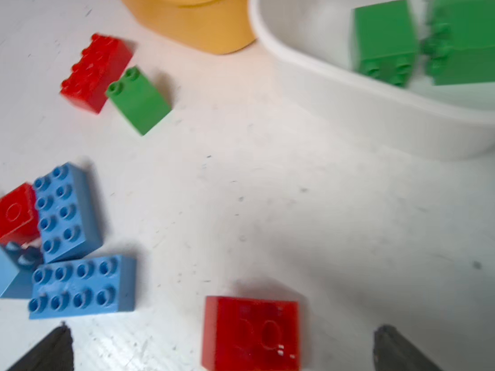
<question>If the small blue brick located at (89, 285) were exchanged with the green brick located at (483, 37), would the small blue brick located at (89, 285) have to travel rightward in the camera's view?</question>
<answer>yes</answer>
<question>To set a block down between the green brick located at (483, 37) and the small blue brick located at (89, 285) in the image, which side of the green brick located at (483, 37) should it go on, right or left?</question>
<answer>left</answer>
